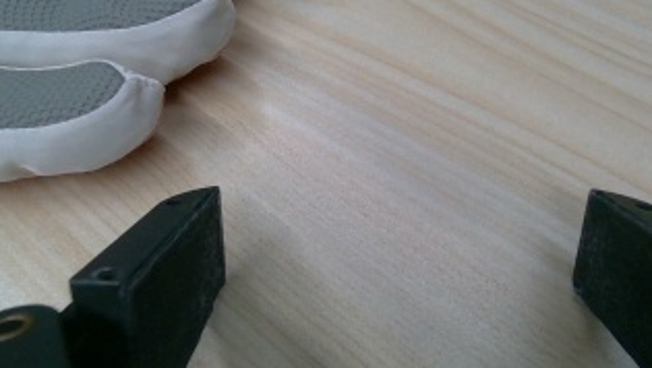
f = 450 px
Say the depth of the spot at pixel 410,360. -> approximately 9.5 centimeters
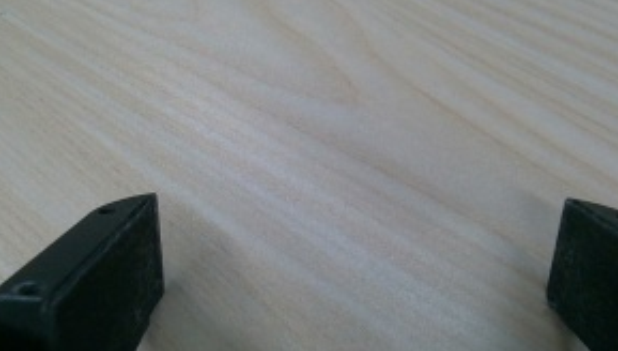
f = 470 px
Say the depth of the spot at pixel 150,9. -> approximately 14.3 centimeters
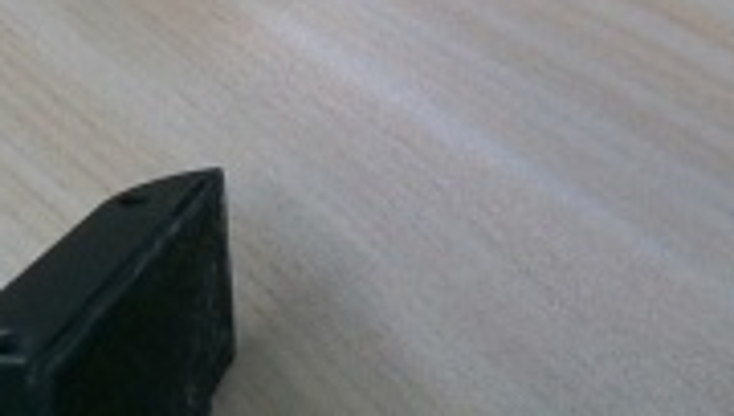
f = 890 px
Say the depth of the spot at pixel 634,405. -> approximately 9.9 centimeters
